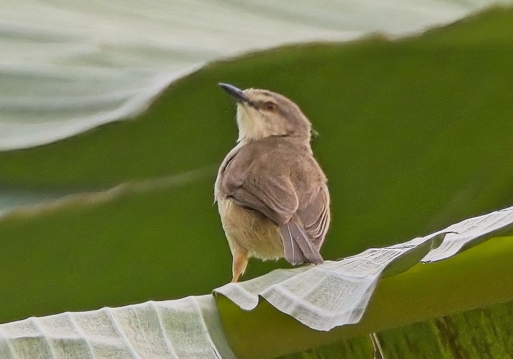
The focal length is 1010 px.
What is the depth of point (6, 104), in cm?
32.7
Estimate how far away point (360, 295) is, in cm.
26.0
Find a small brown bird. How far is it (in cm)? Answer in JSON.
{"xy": [271, 183], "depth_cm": 38.2}
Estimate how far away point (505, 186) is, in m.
0.405
